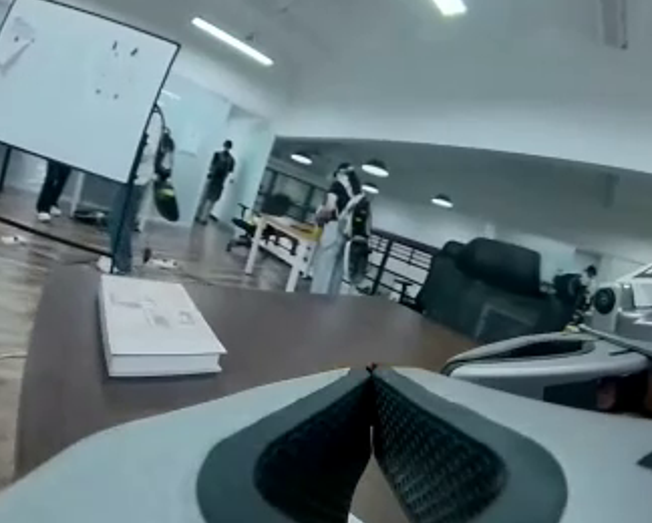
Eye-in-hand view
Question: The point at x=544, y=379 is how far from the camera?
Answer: Approximately 0.12m.

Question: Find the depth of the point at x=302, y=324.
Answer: 0.79m from the camera.

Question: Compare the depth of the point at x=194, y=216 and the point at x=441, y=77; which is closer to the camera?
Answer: The point at x=441, y=77, by the look of it.

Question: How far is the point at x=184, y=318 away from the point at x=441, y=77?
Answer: They're about 3.72m apart.

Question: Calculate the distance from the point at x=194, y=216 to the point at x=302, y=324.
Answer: Around 4.66m.

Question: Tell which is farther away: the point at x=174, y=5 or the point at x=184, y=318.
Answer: The point at x=174, y=5 is deeper.

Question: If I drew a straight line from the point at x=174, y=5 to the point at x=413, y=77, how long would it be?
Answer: Roughly 3.80m in a straight line.

